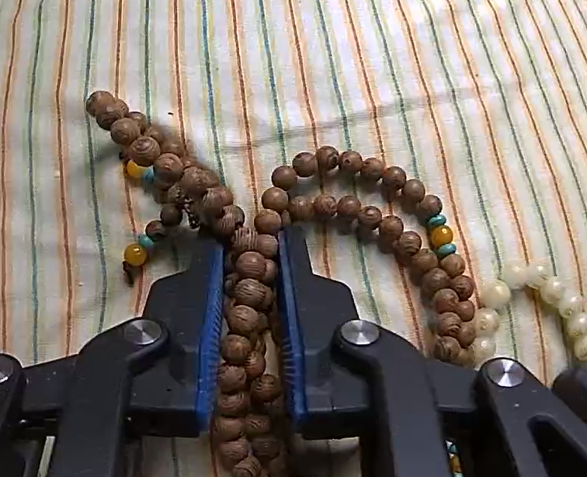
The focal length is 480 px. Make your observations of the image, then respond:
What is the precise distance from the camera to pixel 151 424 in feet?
0.238

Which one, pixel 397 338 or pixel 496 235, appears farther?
pixel 496 235

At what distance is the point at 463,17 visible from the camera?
14.6 centimetres

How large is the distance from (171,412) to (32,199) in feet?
0.260

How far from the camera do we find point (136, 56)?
131mm

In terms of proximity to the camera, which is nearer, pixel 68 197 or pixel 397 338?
pixel 397 338

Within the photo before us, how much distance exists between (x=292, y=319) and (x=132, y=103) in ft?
0.256

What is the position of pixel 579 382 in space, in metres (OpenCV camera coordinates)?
(0.076, 0.043, 0.109)

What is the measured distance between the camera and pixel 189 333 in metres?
0.085

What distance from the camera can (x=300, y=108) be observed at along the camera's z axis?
132 millimetres

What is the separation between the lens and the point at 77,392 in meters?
0.067

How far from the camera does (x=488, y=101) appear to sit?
139mm

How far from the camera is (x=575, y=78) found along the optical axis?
0.146 metres

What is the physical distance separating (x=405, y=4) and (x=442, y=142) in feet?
0.168

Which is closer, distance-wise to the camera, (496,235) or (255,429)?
(255,429)

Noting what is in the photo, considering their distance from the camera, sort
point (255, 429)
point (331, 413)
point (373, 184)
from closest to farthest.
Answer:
point (331, 413) < point (255, 429) < point (373, 184)

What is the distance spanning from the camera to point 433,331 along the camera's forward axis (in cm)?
12.1

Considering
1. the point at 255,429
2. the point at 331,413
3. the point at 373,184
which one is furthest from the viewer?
the point at 373,184

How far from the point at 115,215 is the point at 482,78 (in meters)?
0.119

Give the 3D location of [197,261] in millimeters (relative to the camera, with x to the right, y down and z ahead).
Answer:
(-21, 6, 107)

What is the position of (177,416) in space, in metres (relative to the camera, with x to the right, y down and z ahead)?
(-0.017, 0.029, 0.072)

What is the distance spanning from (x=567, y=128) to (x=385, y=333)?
0.347 ft

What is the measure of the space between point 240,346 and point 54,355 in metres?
0.048
